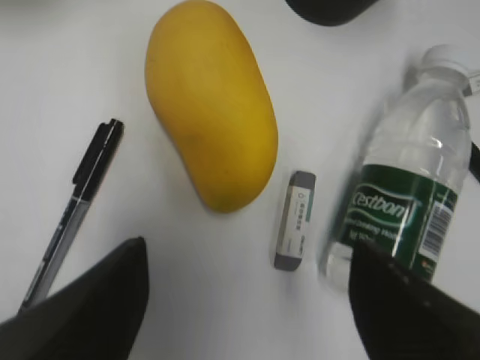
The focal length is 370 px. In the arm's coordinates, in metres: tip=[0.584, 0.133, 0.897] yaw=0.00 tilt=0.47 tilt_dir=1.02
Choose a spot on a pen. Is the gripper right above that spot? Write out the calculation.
Pen: pixel (100, 151)
Going straight down, the gripper lands at: (197, 221)
Gap right in the picture ≈ -0.057 m
Gap up in the picture ≈ 0.042 m
Picture right, in the arm's axes = (cos(yaw), sin(yaw)) = (cos(0.00), sin(0.00)) = (1.000, 0.000)
Picture up, in the arm's axes = (-sin(yaw), cos(yaw)) = (0.000, 1.000)
Move = gap right × picture right + gap up × picture up = -0.057 × (1.000, 0.000) + 0.042 × (0.000, 1.000) = (-0.057, 0.042) m
Goal = tip + move = (0.584, 0.133) + (-0.057, 0.042) = (0.527, 0.175) m
Distance to move = √((-0.057)² + 0.042²) = 0.071 m
Lined up (within 0.02 m)? 0.071 ≥ 0.02, so no
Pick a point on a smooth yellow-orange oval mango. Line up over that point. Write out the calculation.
Smooth yellow-orange oval mango: pixel (207, 91)
Going straight down, the gripper lands at: (197, 221)
Gap right in the picture ≈ -0.003 m
Gap up in the picture ≈ 0.071 m
Picture right, in the arm's axes = (cos(yaw), sin(yaw)) = (cos(0.00), sin(0.00)) = (1.000, 0.000)
Picture up, in the arm's axes = (-sin(yaw), cos(yaw)) = (0.000, 1.000)
Move = gap right × picture right + gap up × picture up = -0.003 × (1.000, 0.000) + 0.071 × (0.000, 1.000) = (-0.003, 0.071) m
Goal = tip + move = (0.584, 0.133) + (-0.003, 0.071) = (0.581, 0.204) m
Distance to move = √((-0.003)² + 0.071²) = 0.071 m
Lined up before moving (within 0.02 m)? 0.071 ≥ 0.02, so no
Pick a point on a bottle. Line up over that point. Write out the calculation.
Bottle: pixel (414, 170)
Going straight down, the gripper lands at: (197, 221)
Gap right in the picture ≈ 0.118 m
Gap up in the picture ≈ 0.033 m
Picture right, in the arm's axes = (cos(yaw), sin(yaw)) = (cos(0.00), sin(0.00)) = (1.000, 0.000)
Picture up, in the arm's axes = (-sin(yaw), cos(yaw)) = (0.000, 1.000)
Move = gap right × picture right + gap up × picture up = 0.118 × (1.000, 0.000) + 0.033 × (0.000, 1.000) = (0.118, 0.033) m
Goal = tip + move = (0.584, 0.133) + (0.118, 0.033) = (0.702, 0.166) m
Distance to move = √(0.118² + 0.033²) = 0.123 m
Lined up before moving (within 0.02 m)? 0.123 ≥ 0.02, so no
